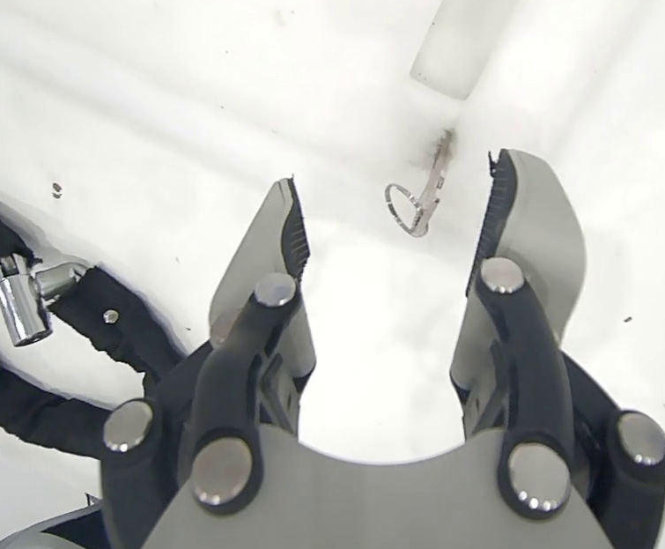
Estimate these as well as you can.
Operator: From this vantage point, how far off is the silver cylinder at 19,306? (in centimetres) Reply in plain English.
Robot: The silver cylinder at 19,306 sits 24.7 centimetres from the camera.
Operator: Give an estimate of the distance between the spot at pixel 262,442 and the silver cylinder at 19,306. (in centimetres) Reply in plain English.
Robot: The distance from the spot at pixel 262,442 to the silver cylinder at 19,306 is 23.5 centimetres.
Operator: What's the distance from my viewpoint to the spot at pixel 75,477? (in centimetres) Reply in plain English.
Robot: From the viewpoint of this photo, the spot at pixel 75,477 is 40.0 centimetres away.
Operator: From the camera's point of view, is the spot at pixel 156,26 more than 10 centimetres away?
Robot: Yes.
